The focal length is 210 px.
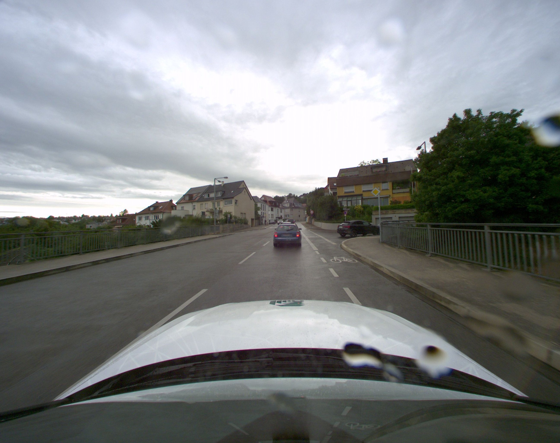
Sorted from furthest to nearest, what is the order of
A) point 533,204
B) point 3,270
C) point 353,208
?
point 353,208
point 533,204
point 3,270

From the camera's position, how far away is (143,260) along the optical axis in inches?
383

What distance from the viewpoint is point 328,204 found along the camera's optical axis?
117 feet

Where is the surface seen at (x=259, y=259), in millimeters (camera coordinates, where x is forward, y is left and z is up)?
(8611, 1017, -1608)

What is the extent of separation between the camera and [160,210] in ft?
206

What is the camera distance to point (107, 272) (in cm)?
742

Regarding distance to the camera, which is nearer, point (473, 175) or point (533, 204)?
point (533, 204)

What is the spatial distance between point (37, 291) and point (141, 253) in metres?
6.29

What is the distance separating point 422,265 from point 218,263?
693 cm

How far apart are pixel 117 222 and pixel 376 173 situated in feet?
274

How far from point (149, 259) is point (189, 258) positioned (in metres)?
2.07

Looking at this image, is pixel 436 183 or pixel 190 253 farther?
pixel 436 183

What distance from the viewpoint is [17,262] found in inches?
323

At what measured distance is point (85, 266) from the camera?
8425mm

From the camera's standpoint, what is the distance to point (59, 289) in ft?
18.4

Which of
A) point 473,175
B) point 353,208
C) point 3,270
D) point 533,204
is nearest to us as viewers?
point 3,270

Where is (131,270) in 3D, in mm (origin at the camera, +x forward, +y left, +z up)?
(7523, 5461, -1787)

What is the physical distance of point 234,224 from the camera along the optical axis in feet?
145

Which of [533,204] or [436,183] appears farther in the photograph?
[436,183]

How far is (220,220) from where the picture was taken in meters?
44.2

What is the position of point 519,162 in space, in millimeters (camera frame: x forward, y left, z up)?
(11731, -13180, 3164)

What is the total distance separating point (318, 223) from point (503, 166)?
33.1 meters

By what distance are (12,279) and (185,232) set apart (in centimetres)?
1495
